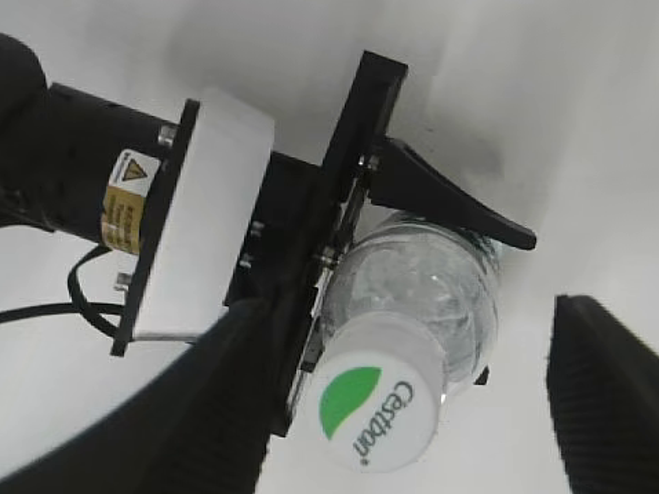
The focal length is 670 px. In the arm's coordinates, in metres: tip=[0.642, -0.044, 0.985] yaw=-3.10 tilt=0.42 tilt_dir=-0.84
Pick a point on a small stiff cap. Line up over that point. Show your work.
Small stiff cap: pixel (371, 416)
Spot straight below the gripper: (506, 233)
Error right in the picture ≈ -0.014 m
Error up in the picture ≈ -0.022 m
Picture right, in the arm's axes = (cos(yaw), sin(yaw)) = (cos(-3.10), sin(-3.10)) = (-0.999, -0.042)
Picture up, in the arm's axes = (-sin(yaw), cos(yaw)) = (0.042, -0.999)
Move = error right * picture right + error up * picture up = -0.014 * (-0.999, -0.042) + (-0.022) * (0.042, -0.999) = (0.013, 0.023) m
Goal = tip + move = (0.642, -0.044) + (0.013, 0.023) = (0.655, -0.021) m
Length of the move = sqrt(0.013^2 + 0.023^2) = 0.026 m
Lined up to begin with (within 0.02 m)? 0.026 >= 0.02, so no
